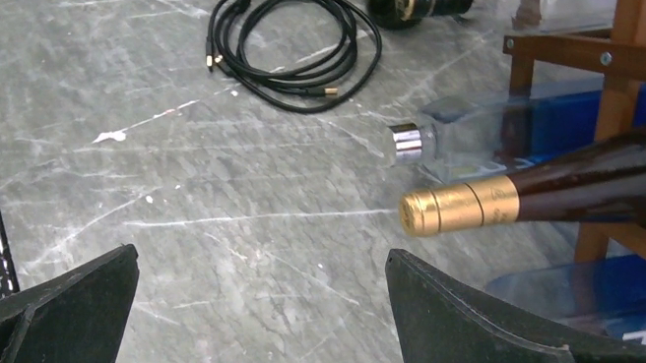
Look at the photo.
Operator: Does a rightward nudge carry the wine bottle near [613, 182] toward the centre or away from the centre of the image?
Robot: Away from the centre.
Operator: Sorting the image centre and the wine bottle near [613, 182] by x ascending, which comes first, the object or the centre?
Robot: The centre.
